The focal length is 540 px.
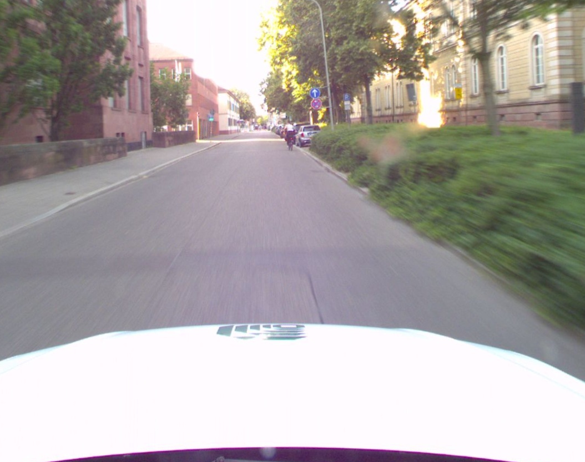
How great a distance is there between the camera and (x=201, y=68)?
6456cm

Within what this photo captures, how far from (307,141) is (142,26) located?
13608mm

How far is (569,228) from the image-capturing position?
4415 mm

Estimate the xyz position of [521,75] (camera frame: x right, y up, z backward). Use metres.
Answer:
(16.05, 10.94, -37.73)

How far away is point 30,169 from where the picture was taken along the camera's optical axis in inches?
601

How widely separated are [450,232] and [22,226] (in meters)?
7.02

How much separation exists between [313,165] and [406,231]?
1366 centimetres

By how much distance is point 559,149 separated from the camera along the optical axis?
6.28 metres

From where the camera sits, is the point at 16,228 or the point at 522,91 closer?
the point at 16,228

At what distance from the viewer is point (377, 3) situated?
14535 millimetres

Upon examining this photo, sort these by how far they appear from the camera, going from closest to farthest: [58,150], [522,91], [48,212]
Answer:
[48,212] < [58,150] < [522,91]

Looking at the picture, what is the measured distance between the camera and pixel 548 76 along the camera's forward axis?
3442cm

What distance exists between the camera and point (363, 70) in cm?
3138

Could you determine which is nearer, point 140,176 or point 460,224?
point 460,224

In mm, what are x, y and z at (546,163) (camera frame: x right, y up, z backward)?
(2523, 699, -5544)

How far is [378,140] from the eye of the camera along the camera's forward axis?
1608 cm

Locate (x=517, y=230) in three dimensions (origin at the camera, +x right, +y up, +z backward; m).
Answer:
(1.96, 0.05, -4.99)

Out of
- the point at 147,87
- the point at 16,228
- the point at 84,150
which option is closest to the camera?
the point at 16,228

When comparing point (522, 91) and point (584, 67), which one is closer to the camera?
point (584, 67)

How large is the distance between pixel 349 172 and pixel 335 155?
3.31 metres

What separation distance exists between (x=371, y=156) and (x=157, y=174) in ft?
26.8

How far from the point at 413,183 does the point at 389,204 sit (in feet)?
1.90

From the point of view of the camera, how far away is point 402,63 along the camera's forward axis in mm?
32172
